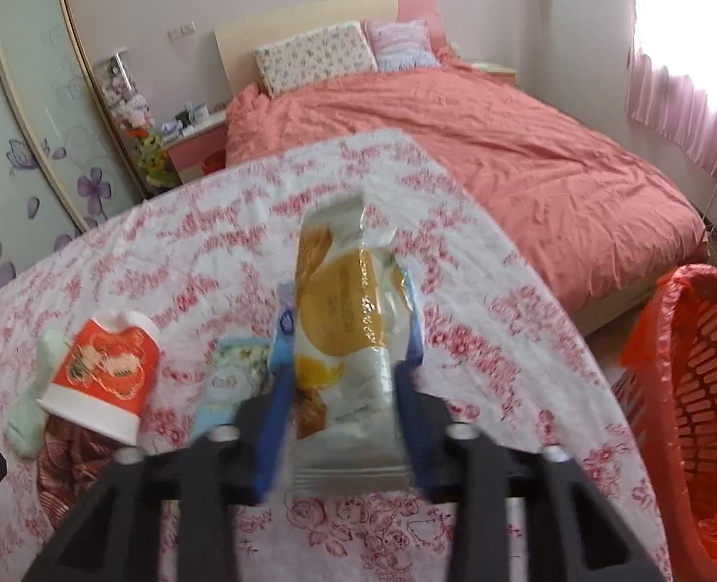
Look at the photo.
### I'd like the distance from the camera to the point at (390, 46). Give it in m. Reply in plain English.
The camera sees the point at (390, 46) at a depth of 1.577 m.

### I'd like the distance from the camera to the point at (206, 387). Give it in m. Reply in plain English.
The camera sees the point at (206, 387) at a depth of 0.146 m.

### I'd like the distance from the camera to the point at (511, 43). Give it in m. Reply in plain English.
The camera sees the point at (511, 43) at a depth of 1.878 m.

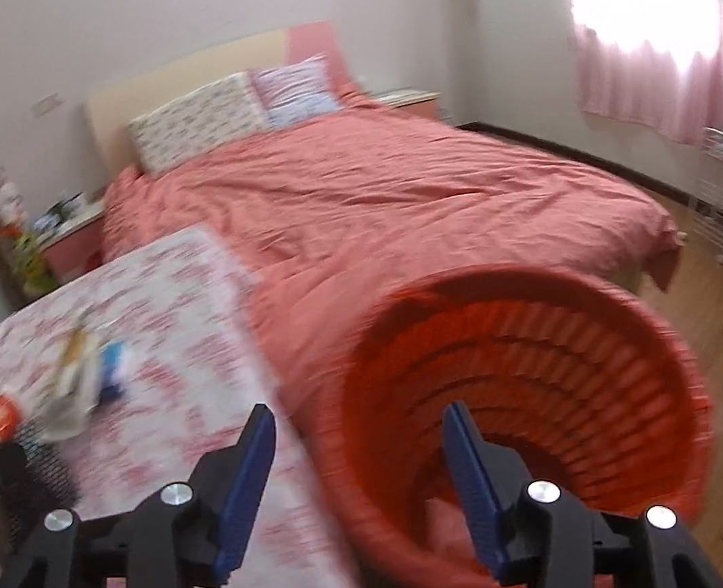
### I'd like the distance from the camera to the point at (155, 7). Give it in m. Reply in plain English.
The camera sees the point at (155, 7) at a depth of 1.669 m.

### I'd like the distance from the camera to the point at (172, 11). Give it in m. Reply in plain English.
The camera sees the point at (172, 11) at a depth of 1.727 m.

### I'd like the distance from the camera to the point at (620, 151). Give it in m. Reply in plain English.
The camera sees the point at (620, 151) at a depth of 2.048 m.

